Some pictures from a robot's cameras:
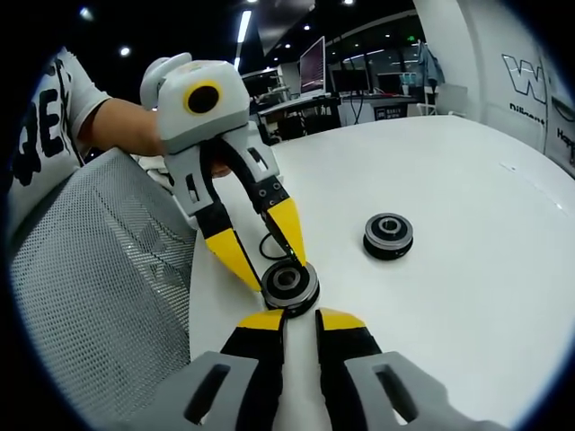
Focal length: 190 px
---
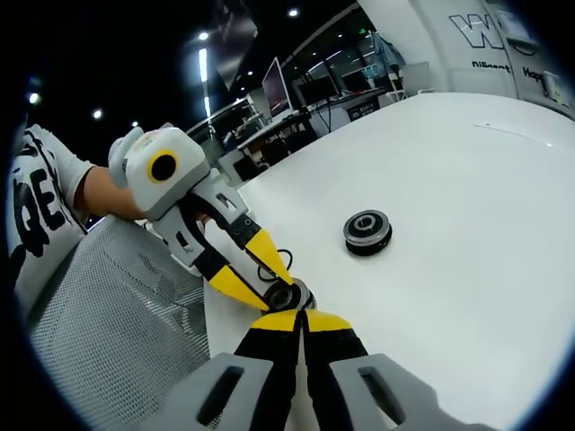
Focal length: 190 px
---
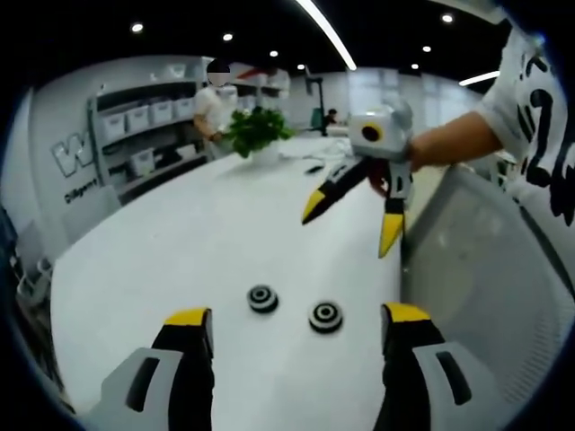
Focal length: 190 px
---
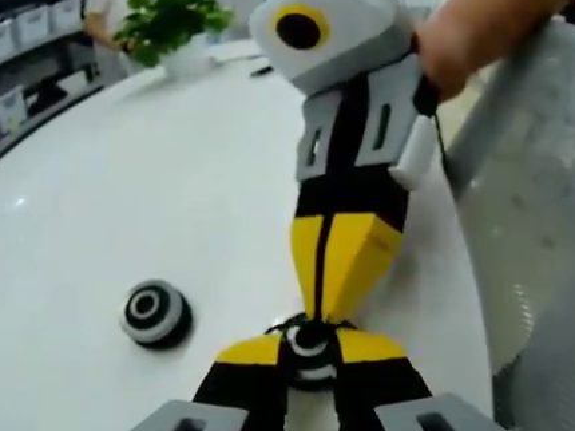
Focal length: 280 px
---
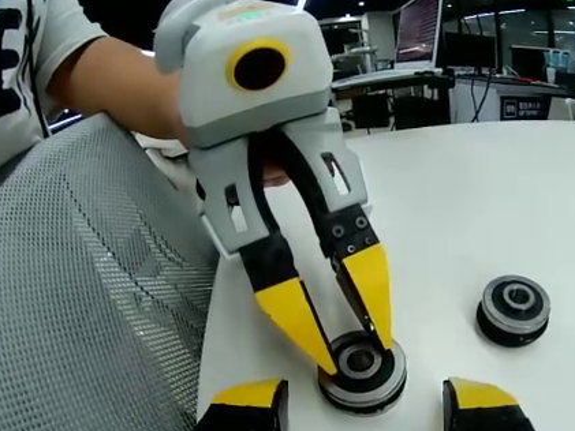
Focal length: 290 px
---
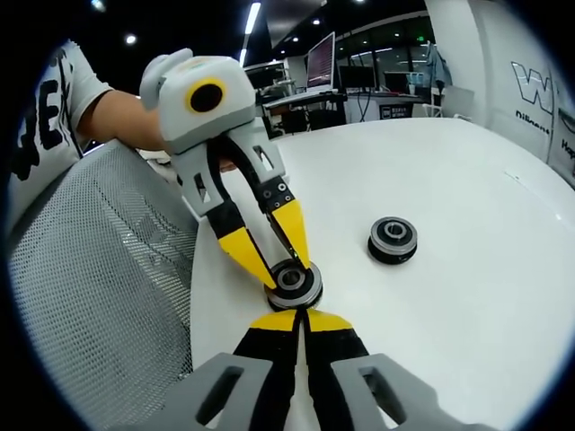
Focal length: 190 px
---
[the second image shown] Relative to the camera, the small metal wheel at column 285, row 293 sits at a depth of 13.7 centimeters.
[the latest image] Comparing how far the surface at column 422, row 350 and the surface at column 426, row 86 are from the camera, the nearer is the surface at column 422, row 350.
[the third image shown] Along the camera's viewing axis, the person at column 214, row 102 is 128.2 centimeters out.
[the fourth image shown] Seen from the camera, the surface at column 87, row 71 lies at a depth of 188.6 centimeters.
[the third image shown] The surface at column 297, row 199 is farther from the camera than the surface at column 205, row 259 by 20.4 centimeters.
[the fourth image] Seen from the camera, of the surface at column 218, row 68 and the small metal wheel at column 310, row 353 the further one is the surface at column 218, row 68.
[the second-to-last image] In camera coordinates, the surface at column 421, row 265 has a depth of 18.6 centimeters.
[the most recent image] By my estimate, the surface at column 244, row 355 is 6.1 centimeters from the camera.
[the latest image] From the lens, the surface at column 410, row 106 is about 158.4 centimeters away.
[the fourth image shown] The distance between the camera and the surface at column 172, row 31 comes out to 60.4 centimeters.
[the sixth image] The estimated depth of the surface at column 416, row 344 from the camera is 8.4 centimeters.
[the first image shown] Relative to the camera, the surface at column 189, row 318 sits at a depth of 13.3 centimeters.
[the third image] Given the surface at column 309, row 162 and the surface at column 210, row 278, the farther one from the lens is the surface at column 309, row 162.
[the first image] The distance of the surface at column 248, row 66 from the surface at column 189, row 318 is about 560.4 centimeters.
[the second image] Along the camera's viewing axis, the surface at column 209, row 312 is 18.4 centimeters out.
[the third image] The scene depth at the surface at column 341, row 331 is 20.7 centimeters.
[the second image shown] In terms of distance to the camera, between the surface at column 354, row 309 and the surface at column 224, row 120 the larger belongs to the surface at column 224, row 120.
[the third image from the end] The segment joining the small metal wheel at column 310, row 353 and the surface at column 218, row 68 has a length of 87.7 centimeters.
